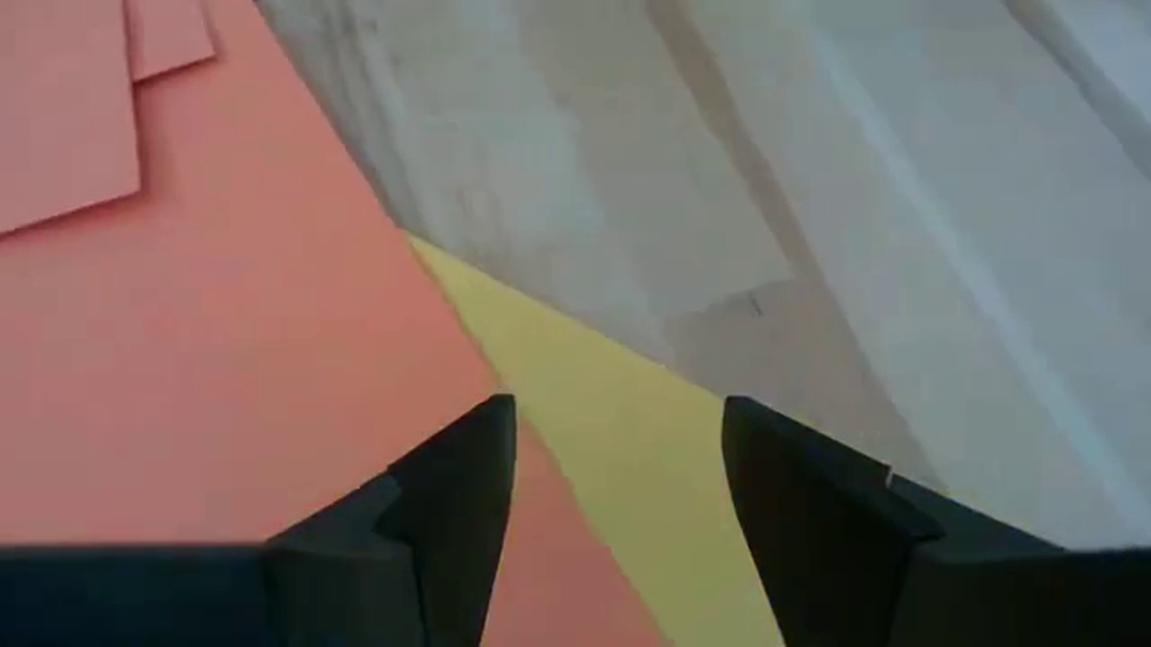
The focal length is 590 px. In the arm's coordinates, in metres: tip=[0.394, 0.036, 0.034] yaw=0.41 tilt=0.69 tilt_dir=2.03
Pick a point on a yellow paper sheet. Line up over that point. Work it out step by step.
Yellow paper sheet: pixel (612, 448)
Spot straight below the gripper: (623, 451)
Offset right in the picture: about -0.003 m
Offset up in the picture: about 0.001 m
Picture right, in the arm's axes = (cos(yaw), sin(yaw)) = (cos(0.41), sin(0.41)) = (0.917, 0.399)
Picture up, in the arm's axes = (-sin(yaw), cos(yaw)) = (-0.399, 0.917)
Move = offset right * picture right + offset up * picture up = -0.003 * (0.917, 0.399) + 0.001 * (-0.399, 0.917) = (-0.003, 0.000) m
Target = tip + move = (0.394, 0.036) + (-0.003, 0.000) = (0.391, 0.036) m
Length of the move = sqrt((-0.003)^2 + 0.000^2) = 0.003 m
Lined up before the move (within 0.02 m)? 0.003 < 0.02, so yes
